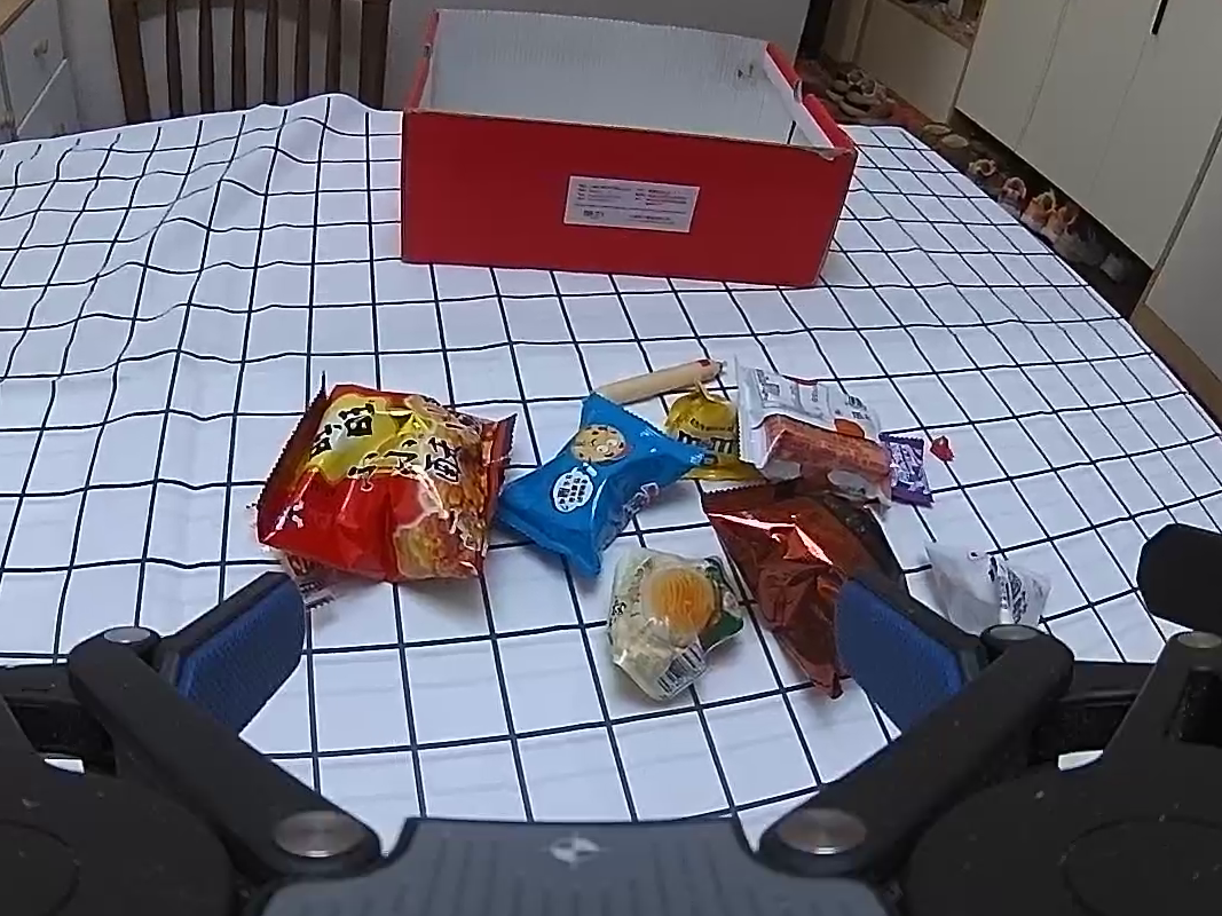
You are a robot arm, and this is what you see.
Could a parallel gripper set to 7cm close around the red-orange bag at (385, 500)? no
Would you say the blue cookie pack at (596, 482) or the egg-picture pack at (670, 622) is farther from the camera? blue cookie pack
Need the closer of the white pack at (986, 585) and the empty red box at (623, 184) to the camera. white pack
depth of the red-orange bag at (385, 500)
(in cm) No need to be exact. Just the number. 35
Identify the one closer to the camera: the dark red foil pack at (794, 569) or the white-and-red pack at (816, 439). dark red foil pack
